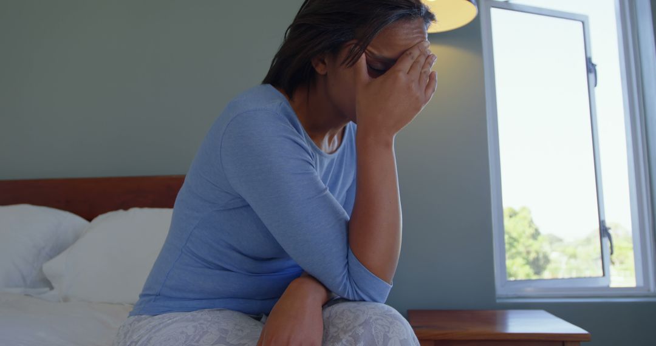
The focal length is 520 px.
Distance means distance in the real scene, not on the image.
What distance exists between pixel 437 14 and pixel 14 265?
1734 mm

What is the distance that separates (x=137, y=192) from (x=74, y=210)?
280 mm

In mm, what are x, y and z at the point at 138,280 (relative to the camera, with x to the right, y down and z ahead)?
(-604, 341, 1650)

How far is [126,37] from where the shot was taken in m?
2.29

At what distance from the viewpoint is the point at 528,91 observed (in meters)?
2.36

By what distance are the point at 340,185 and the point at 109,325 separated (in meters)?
0.75

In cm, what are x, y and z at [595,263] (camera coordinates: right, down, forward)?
(117, 40, 226)

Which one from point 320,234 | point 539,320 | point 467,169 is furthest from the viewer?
point 467,169

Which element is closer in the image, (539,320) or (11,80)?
(539,320)

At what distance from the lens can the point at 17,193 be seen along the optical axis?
2180 millimetres

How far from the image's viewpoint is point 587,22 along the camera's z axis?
240 centimetres

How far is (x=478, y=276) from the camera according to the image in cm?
206

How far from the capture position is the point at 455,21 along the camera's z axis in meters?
1.97

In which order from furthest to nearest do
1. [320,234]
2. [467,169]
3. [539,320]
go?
[467,169], [539,320], [320,234]

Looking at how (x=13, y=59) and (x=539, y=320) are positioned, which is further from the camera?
(x=13, y=59)

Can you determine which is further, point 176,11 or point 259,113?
point 176,11

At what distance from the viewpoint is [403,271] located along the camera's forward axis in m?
2.10

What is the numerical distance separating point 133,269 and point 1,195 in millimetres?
921

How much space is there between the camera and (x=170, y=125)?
222cm

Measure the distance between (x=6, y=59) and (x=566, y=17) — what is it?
256cm

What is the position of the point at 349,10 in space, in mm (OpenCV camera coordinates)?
(38, -286, 911)

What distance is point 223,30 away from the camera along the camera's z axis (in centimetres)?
226

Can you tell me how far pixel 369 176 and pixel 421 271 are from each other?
1.34m
